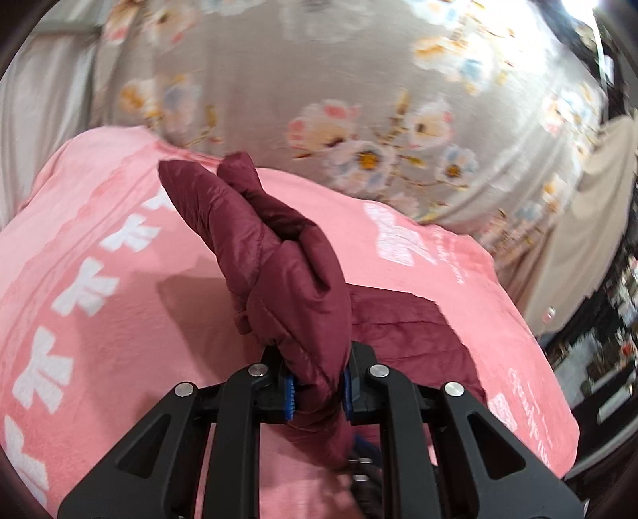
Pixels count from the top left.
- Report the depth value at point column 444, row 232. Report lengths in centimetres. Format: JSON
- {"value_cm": 81.5}
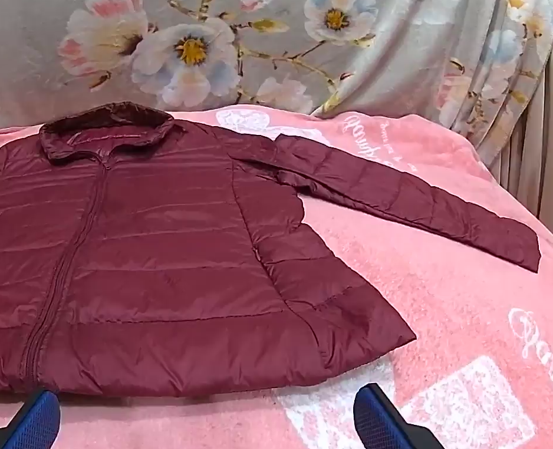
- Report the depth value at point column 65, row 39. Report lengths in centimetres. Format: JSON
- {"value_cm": 54.4}
